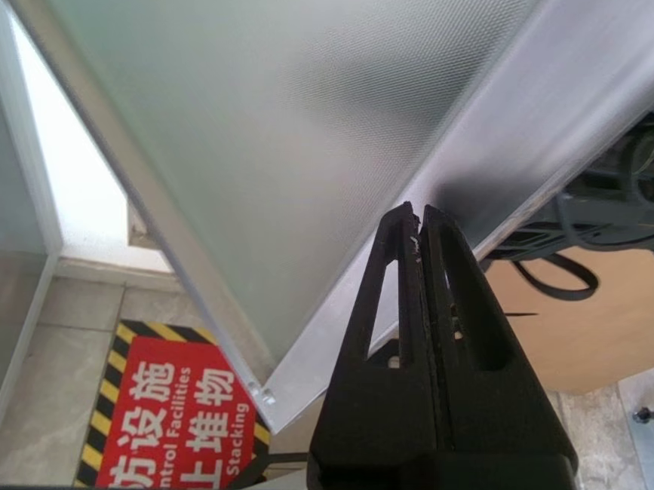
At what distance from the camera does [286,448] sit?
4.429ft

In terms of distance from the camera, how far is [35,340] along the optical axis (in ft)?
4.278

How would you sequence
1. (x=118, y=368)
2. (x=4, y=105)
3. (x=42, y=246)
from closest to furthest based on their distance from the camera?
(x=4, y=105)
(x=42, y=246)
(x=118, y=368)

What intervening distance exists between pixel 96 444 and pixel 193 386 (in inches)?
9.96

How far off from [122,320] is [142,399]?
0.748ft

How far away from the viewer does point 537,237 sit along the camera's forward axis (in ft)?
0.999

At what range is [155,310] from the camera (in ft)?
4.762

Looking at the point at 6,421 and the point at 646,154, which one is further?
the point at 6,421

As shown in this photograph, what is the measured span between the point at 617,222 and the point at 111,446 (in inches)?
50.13

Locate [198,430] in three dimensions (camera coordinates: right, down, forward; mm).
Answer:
(-328, 479, 1315)

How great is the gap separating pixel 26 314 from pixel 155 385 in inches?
14.96

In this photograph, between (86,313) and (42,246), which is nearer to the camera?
(42,246)

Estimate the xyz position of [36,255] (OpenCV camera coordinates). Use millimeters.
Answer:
(-580, 21, 1054)

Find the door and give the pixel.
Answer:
(494,139)

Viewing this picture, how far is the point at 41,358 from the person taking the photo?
1287mm

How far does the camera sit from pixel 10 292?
37.28 inches

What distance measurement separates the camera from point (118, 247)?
1293mm

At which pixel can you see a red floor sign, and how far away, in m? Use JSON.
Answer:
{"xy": [168, 417], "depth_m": 1.313}

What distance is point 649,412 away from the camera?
1822 mm
